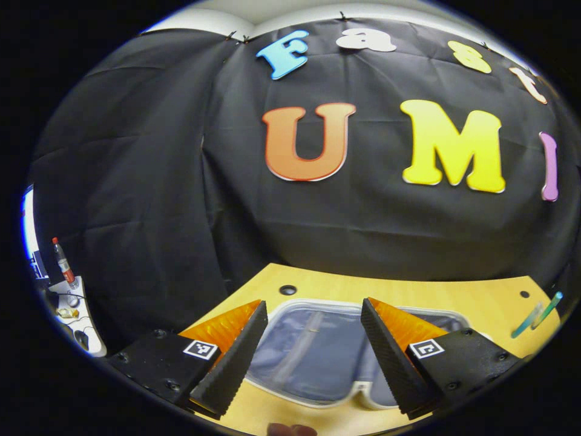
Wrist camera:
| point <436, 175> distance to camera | 398 mm |
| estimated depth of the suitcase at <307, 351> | 248 mm |
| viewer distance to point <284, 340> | 275 mm |
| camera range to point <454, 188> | 380 mm |
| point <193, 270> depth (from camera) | 618 mm |
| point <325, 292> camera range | 480 mm |
